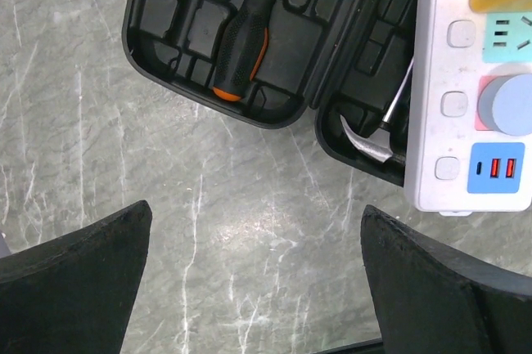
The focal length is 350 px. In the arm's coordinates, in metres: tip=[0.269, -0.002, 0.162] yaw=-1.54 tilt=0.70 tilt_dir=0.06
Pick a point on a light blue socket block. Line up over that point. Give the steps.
Light blue socket block: at (512, 47)
Going straight down, the gripper lands at: (269, 155)
Error right in the image ≈ 0.151 m
Error up in the image ≈ 0.079 m
Image right, in the arm's axes = (cos(yaw), sin(yaw)) = (cos(-1.54), sin(-1.54)) = (0.031, -1.000)
Image up, in the arm's axes = (-sin(yaw), cos(yaw)) = (1.000, 0.031)
Move = error right * image right + error up * image up = 0.151 * (0.031, -1.000) + 0.079 * (1.000, 0.031) = (0.084, -0.149) m
Target = tip + move = (0.269, -0.002) + (0.084, -0.149) = (0.353, -0.151) m
Distance to move = sqrt(0.084^2 + (-0.149)^2) = 0.171 m
Already lined up (within 0.02 m)? 0.171 >= 0.02, so no
